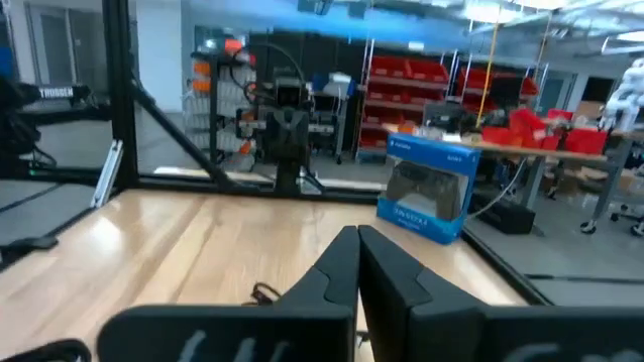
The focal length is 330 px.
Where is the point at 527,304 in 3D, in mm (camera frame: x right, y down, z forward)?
(296, 178, 465)

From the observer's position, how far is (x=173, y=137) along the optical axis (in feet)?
2.329

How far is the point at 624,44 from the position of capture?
15.251 feet

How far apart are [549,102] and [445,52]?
185.8 cm

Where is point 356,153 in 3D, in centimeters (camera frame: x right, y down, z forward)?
(48.8, -38.1, 457.3)

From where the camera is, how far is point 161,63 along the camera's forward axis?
201.20 inches

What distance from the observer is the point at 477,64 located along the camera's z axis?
464.4cm

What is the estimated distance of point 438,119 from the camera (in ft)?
8.974

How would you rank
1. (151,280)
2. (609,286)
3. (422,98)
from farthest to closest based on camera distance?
(422,98), (609,286), (151,280)

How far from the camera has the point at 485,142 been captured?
255.0cm

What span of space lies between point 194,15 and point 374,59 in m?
2.712

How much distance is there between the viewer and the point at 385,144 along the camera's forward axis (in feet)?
14.855

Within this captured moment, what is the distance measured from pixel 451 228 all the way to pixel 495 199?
2.708 meters

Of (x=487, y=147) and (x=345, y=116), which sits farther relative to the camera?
(x=345, y=116)

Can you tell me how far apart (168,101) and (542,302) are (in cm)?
572.5

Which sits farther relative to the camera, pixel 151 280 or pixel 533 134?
pixel 533 134

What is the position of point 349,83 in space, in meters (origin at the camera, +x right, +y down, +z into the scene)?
(0.355, -1.248, 4.160)

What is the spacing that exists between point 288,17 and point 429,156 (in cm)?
458.8

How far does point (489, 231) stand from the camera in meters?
2.761

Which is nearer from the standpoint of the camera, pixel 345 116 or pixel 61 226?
pixel 61 226

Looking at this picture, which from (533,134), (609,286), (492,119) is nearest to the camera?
(609,286)

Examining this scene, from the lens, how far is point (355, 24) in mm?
4579

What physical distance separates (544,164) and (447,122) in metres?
1.068
